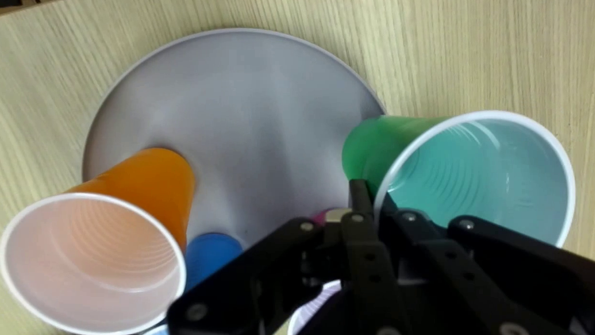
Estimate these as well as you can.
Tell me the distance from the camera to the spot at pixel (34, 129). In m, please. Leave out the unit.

0.277

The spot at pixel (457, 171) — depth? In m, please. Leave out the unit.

0.205

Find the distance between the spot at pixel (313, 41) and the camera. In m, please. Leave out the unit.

0.274

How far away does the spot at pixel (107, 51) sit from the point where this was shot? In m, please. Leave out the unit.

0.261

